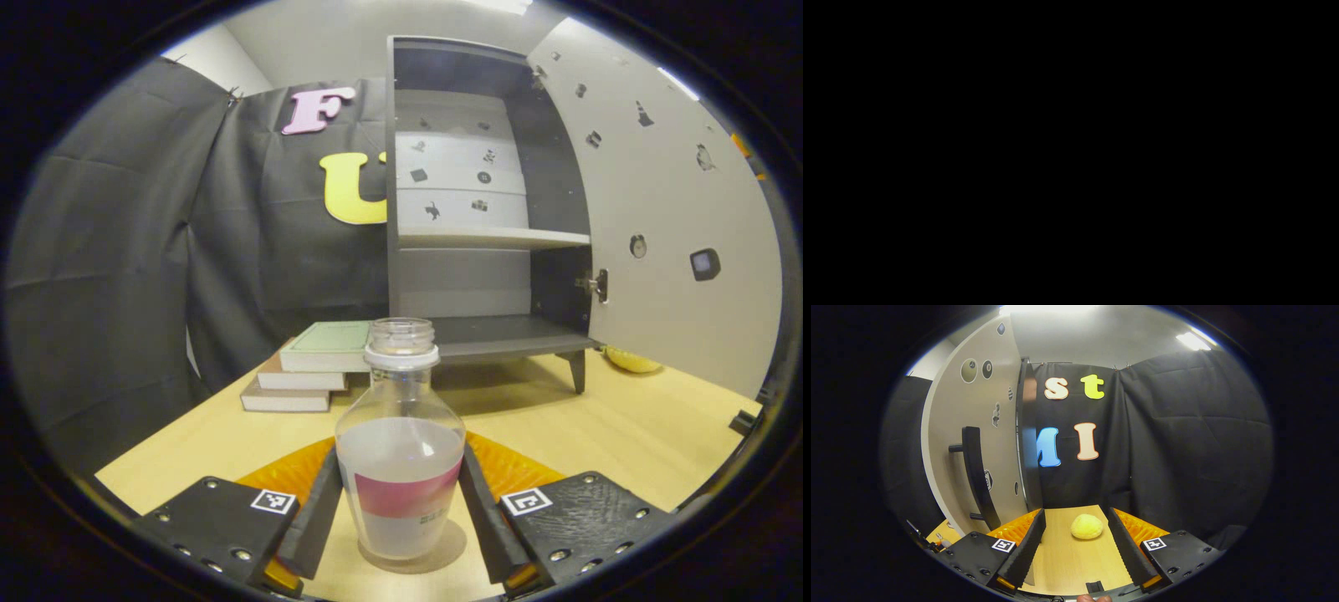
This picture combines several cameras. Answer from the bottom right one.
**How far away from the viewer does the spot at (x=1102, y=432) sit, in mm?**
Maybe 977mm.

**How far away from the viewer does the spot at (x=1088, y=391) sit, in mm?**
Maybe 926mm.

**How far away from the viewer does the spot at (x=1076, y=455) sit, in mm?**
Maybe 947mm.

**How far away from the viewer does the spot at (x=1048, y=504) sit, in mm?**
Maybe 932mm.

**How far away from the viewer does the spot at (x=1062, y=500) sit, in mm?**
Maybe 957mm.

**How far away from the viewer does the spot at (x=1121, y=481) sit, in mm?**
Maybe 945mm.

